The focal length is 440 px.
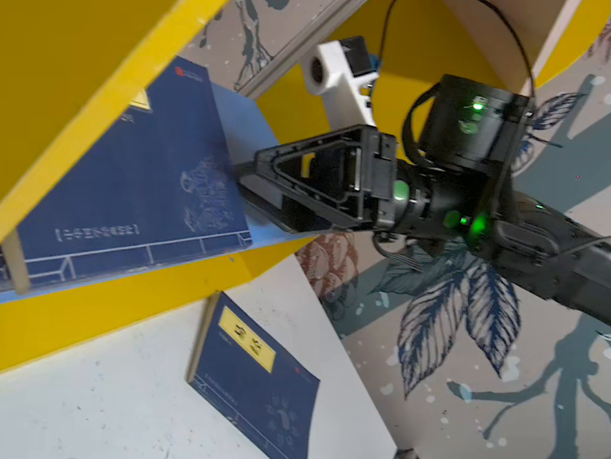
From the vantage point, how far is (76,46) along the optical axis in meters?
0.10

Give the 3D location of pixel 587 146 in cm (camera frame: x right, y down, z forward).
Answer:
(41.5, -11.7, 74.3)

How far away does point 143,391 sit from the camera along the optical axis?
377mm

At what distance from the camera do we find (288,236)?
0.38 m

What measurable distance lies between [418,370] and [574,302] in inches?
19.76

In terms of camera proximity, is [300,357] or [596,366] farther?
[596,366]

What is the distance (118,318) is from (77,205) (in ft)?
0.76

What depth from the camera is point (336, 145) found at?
0.31 metres

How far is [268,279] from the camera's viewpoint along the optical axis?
710 millimetres

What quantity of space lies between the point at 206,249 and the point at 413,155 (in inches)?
8.19

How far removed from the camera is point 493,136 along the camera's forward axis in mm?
360

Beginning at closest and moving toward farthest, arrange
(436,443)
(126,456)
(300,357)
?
(126,456)
(300,357)
(436,443)

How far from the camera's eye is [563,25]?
316 millimetres

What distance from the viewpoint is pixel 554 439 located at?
0.77 meters

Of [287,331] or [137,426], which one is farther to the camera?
[287,331]

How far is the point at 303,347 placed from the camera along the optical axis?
0.69 m

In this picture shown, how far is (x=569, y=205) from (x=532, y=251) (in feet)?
1.50

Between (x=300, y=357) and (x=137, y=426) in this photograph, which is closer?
(x=137, y=426)

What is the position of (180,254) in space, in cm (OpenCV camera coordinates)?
(-7.0, 1.3, 23.4)

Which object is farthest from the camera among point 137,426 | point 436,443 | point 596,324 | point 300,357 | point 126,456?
point 436,443

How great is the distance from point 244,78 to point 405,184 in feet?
2.13

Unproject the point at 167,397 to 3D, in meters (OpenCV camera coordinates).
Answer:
(-0.132, 0.148, 0.399)

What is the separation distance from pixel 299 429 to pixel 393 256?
0.40 metres
